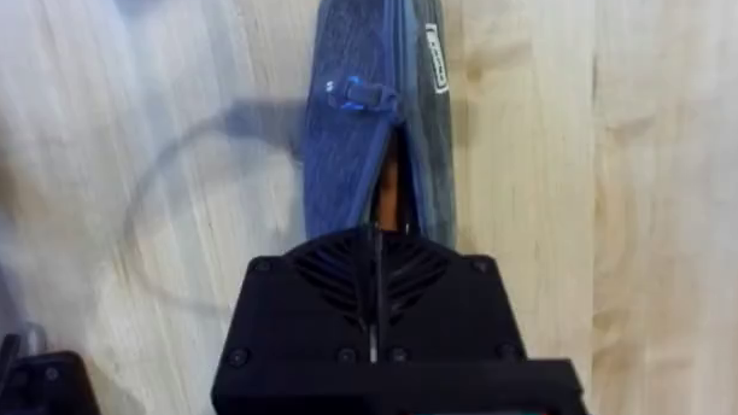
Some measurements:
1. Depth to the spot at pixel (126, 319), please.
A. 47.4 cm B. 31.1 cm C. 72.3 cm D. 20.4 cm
B. 31.1 cm
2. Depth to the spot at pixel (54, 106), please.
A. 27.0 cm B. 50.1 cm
A. 27.0 cm
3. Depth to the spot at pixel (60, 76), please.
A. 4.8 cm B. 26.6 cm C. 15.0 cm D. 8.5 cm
B. 26.6 cm
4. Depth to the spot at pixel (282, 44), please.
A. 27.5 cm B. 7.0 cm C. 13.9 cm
A. 27.5 cm
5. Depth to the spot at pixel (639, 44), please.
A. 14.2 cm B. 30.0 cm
B. 30.0 cm
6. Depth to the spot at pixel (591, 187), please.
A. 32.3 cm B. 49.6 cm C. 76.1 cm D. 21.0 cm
A. 32.3 cm
